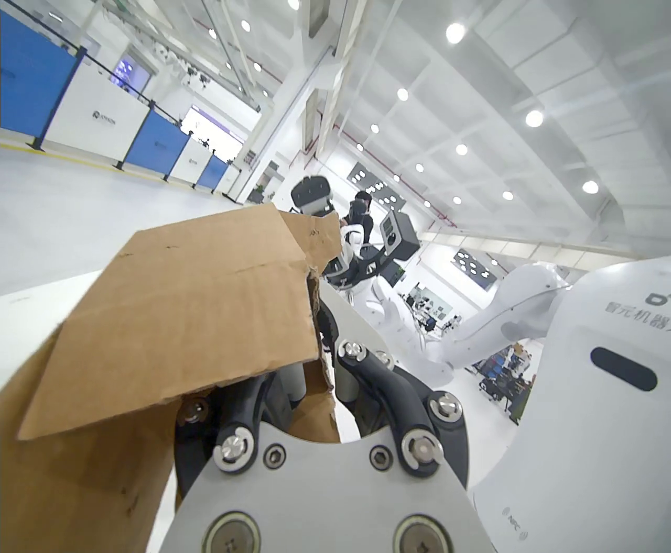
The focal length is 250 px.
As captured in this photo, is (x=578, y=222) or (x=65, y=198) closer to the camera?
(x=65, y=198)

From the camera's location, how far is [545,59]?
3.65 meters

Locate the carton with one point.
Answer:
(179, 313)

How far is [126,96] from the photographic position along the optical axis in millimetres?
3058

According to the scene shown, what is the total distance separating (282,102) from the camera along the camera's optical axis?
17.477 feet

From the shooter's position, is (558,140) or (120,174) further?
(558,140)

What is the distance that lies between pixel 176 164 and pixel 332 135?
188.20 inches

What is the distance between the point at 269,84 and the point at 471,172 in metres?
5.75

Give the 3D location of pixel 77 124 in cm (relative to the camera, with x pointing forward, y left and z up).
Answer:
(269.7, 294.9, 188.4)

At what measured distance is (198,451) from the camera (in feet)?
0.21

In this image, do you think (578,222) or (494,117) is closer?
(494,117)

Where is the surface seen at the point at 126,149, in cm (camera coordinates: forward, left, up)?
(352.9, 297.0, 198.6)

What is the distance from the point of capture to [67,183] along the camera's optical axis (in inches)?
87.38

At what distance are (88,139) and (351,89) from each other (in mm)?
5934

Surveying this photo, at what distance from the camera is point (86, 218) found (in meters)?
1.96

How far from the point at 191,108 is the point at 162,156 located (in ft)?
7.97

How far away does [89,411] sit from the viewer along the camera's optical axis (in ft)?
0.17

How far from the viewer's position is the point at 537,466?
11.36 inches
